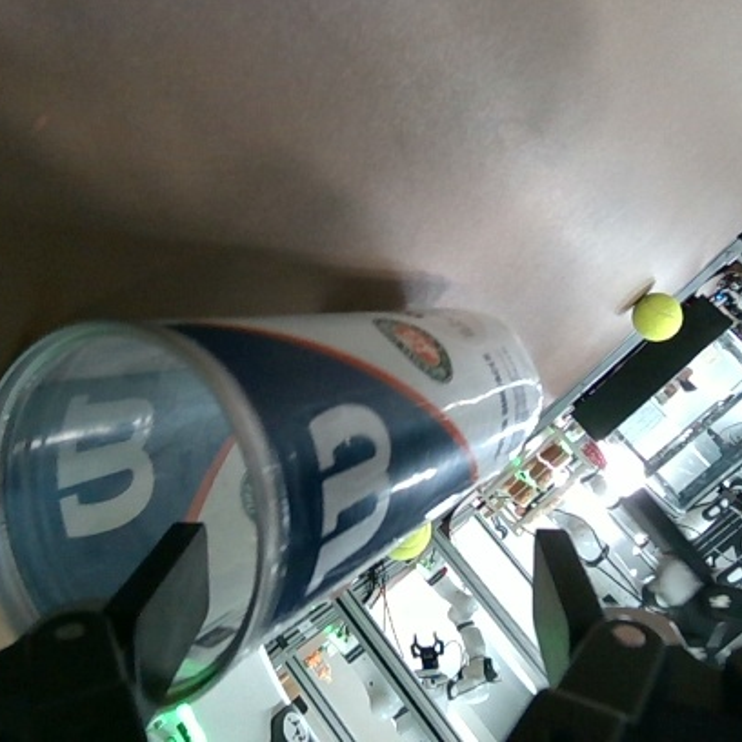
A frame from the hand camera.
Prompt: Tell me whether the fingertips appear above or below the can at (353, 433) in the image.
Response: In the image, the fingertips are below the can at (353, 433).

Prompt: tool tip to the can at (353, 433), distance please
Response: It measures 4.5 cm.

